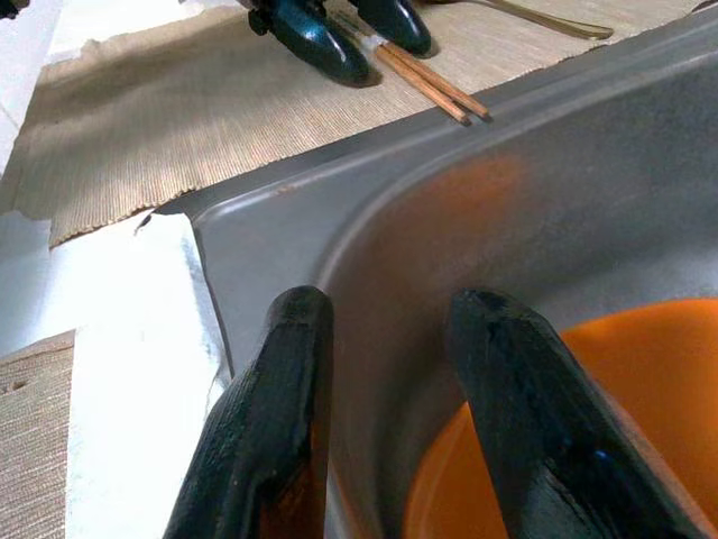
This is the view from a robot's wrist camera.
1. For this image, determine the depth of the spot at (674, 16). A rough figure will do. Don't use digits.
Twenty-seven centimetres
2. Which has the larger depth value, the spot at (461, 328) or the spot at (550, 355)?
The spot at (461, 328)
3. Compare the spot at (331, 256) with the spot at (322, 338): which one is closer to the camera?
The spot at (322, 338)
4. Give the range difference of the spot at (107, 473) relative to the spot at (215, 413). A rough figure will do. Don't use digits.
Four centimetres
